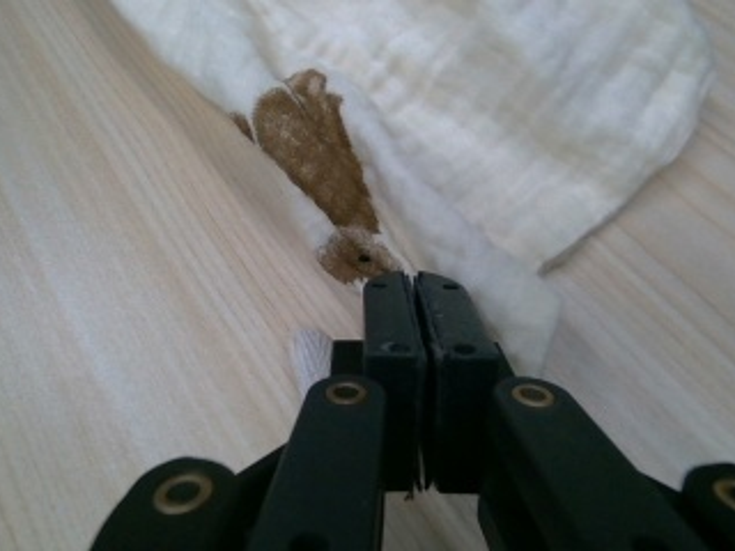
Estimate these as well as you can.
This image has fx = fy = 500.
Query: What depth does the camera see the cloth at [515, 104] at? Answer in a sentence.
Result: I'd estimate 12 centimeters.
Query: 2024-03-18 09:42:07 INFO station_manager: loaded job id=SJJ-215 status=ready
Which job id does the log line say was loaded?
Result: The loaded job id is SJJ-215.
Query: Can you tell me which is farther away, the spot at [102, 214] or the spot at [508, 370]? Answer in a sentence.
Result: I'd go with the spot at [102, 214].
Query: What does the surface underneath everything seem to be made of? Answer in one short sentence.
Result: It seems to be made of light wood or a wood-look laminate.
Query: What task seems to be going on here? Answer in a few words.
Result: Handling a cloth with a gripper.
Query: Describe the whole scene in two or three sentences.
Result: A black two-fingered gripper reaches in from the bottom of the view over a pale, wood-grained surface. Its closed fingertips are at a white, crinkled cloth that carries a brown animal-like print.
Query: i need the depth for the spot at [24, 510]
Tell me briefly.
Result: Maybe 10 centimeters.
